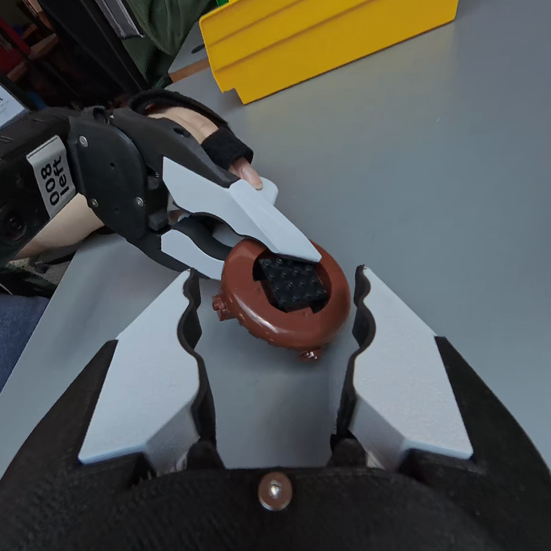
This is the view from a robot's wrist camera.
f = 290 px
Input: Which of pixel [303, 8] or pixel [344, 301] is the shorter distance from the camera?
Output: Pixel [344, 301].
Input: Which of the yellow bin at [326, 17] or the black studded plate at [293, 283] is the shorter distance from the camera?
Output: The black studded plate.
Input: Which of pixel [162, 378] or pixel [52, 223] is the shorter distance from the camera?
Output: Pixel [162, 378].
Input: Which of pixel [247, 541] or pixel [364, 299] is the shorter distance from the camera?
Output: Pixel [247, 541].
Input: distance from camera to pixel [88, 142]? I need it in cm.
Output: About 17.2 cm.
